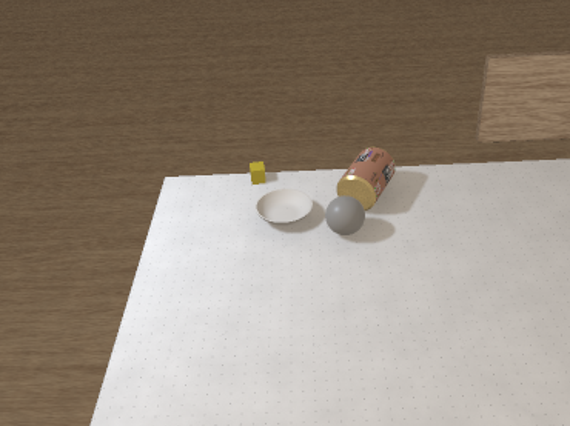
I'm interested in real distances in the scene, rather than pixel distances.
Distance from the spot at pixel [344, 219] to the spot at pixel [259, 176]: 0.239 m
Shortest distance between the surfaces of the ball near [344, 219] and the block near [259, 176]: 0.178 m
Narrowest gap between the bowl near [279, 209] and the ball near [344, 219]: 0.032 m
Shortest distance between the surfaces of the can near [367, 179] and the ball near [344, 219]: 0.024 m
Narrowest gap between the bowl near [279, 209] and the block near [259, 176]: 0.062 m
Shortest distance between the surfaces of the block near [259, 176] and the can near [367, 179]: 0.154 m
